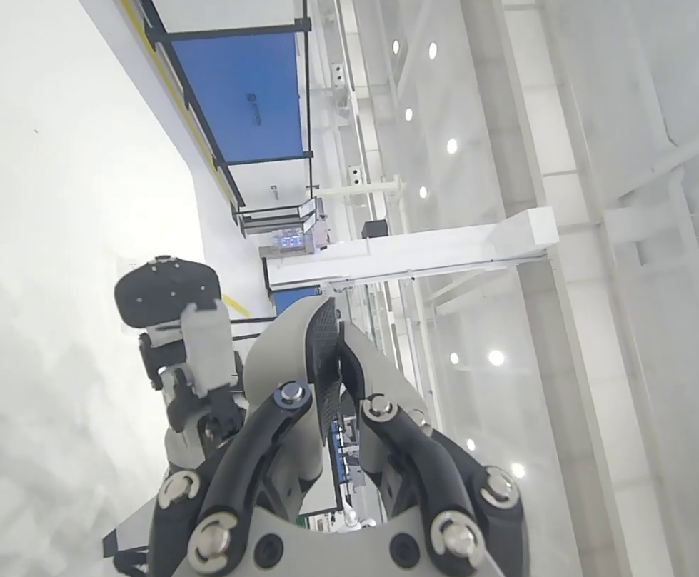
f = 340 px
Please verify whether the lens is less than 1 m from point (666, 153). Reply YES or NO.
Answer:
NO.
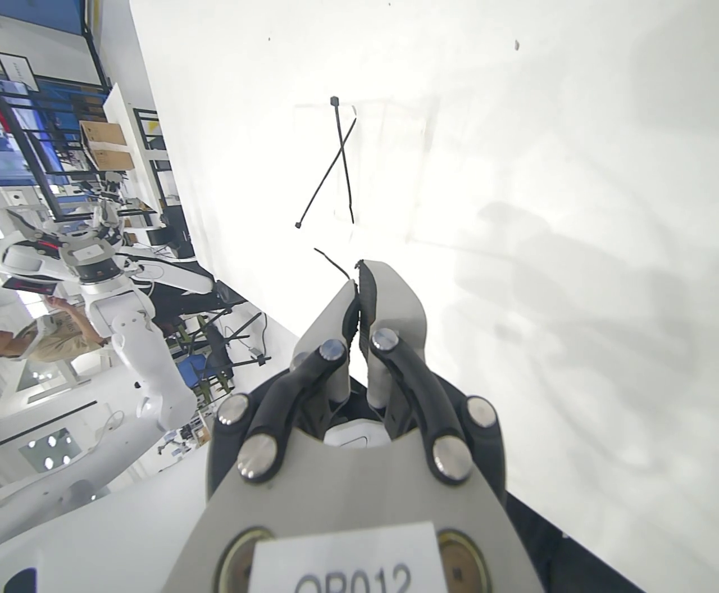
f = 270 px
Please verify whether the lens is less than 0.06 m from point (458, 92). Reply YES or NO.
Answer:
NO.
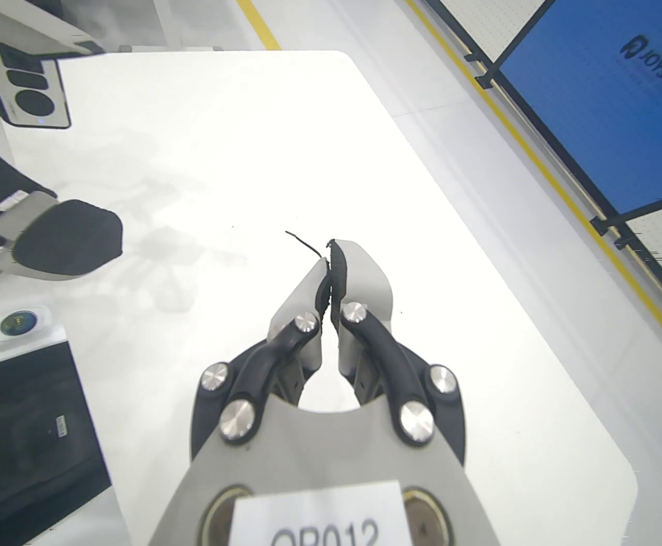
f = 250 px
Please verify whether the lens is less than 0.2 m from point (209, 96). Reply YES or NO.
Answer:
NO.
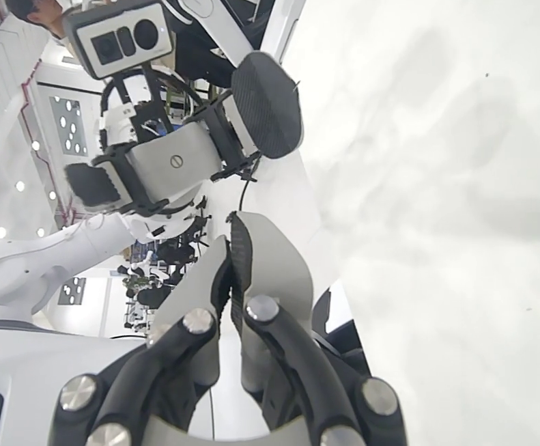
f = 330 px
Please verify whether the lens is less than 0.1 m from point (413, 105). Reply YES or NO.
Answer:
NO.
